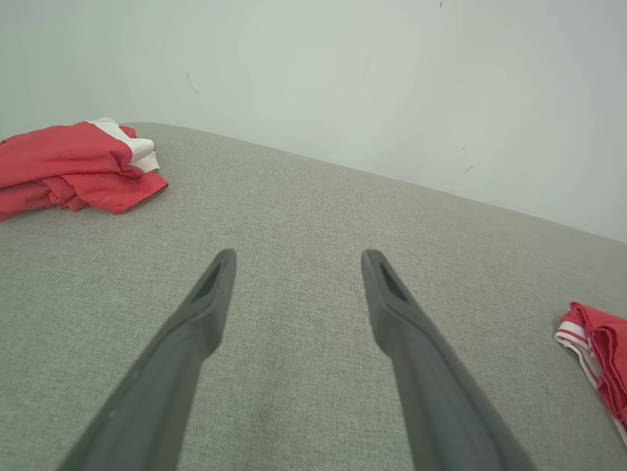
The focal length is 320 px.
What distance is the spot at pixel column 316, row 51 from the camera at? 53.1 centimeters
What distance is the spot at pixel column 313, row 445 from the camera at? 17.5 centimeters
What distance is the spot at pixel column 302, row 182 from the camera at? 37.5 centimeters
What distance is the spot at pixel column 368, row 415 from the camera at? 19.1 centimeters
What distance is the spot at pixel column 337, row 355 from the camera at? 21.2 centimeters
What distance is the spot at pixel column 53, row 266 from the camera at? 21.1 centimeters
